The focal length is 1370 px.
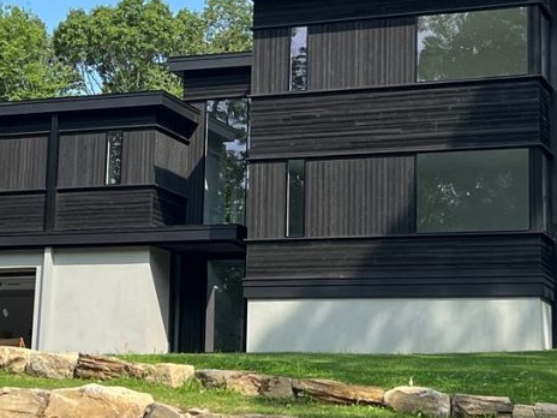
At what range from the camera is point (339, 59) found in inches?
1101

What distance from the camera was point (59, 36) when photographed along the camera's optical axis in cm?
6193

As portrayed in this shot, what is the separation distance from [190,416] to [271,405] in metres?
2.16

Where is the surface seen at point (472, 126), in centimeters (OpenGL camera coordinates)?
(373, 159, -2678)

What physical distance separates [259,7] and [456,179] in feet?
18.1

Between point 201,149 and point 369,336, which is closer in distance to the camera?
point 369,336

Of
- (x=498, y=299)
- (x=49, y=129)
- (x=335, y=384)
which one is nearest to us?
(x=335, y=384)

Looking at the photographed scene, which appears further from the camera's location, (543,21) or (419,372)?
(543,21)

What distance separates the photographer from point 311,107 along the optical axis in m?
28.0

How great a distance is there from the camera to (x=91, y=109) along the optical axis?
31.0 m

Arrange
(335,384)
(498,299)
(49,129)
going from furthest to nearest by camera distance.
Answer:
(49,129) → (498,299) → (335,384)

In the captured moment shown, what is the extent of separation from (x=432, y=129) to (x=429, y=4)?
2.55 m

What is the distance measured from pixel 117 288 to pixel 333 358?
7853 mm

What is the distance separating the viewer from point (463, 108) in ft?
88.2

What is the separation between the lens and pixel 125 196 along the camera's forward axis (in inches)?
1198

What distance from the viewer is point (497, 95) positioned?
26.7 m

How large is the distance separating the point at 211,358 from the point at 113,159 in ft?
29.5

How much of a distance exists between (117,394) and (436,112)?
11.0 meters

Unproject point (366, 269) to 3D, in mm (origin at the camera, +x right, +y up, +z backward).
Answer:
(1703, -1170, -26963)

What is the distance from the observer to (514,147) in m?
26.4

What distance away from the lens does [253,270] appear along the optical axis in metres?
27.7

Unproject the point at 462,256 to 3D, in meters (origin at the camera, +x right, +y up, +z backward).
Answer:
(3.48, -0.89, -26.42)
